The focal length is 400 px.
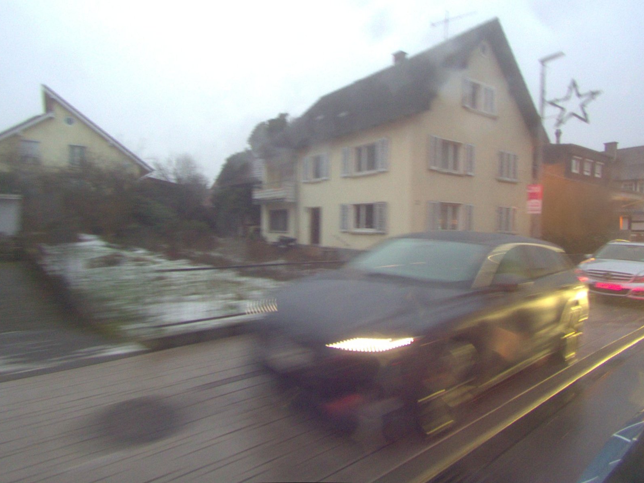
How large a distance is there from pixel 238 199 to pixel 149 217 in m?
5.76

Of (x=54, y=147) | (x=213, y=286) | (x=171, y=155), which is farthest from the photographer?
(x=54, y=147)

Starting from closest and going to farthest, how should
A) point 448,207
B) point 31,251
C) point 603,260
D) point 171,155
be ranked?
point 603,260 → point 31,251 → point 448,207 → point 171,155

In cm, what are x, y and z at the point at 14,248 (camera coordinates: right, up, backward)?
(-1299, -27, -1634)

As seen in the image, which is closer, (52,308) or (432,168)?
(52,308)

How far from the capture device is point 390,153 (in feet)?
52.4

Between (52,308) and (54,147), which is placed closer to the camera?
(52,308)

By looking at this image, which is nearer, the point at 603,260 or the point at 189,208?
the point at 603,260

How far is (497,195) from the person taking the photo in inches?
721

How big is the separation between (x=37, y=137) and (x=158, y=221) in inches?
743

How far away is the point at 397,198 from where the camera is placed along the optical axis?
1578cm

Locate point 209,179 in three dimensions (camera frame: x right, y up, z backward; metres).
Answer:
(-9.89, 5.28, -34.82)

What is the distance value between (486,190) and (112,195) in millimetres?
20158

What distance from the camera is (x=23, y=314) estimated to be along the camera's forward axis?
8.05m

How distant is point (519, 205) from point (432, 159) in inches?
263

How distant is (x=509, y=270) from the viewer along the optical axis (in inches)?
171

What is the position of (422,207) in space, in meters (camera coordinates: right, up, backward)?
(3.83, 1.27, -15.45)

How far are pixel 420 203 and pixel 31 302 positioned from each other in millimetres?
12523

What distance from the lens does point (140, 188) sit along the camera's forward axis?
88.4ft

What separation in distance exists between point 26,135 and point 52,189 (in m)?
12.7

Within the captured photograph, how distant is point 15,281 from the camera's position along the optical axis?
38.0ft

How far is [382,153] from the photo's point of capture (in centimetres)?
1622

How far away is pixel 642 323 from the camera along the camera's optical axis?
734 cm
